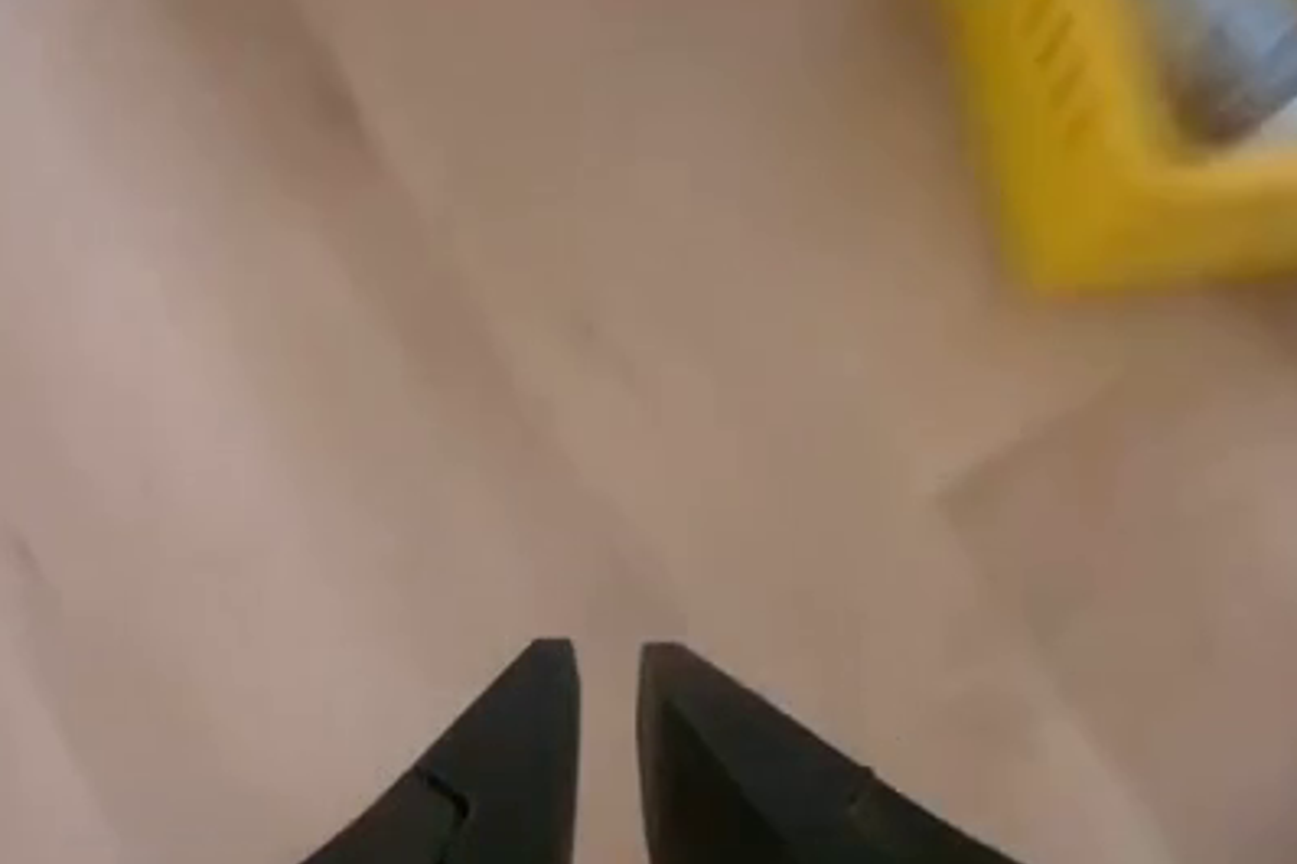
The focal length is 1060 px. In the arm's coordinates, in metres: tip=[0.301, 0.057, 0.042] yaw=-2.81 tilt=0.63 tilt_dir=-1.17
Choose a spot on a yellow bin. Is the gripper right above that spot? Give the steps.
Yellow bin: pixel (1135, 213)
Going straight down, the gripper lands at: (608, 715)
Offset right in the image ≈ 0.071 m
Offset up in the image ≈ 0.064 m
Image right, in the arm's axes = (cos(yaw), sin(yaw)) = (cos(-2.81), sin(-2.81)) = (-0.946, -0.326)
Image up, in the arm's axes = (-sin(yaw), cos(yaw)) = (0.326, -0.946)
Move = offset right × image right + offset up × image up = 0.071 × (-0.946, -0.326) + 0.064 × (0.326, -0.946) = (-0.046, -0.084) m
New position = tip + move = (0.301, 0.057) + (-0.046, -0.084) = (0.255, -0.027) m
Distance to move = √((-0.046)² + (-0.084)²) = 0.096 m
Lined up (within 0.02 m)? 0.096 ≥ 0.02, so no
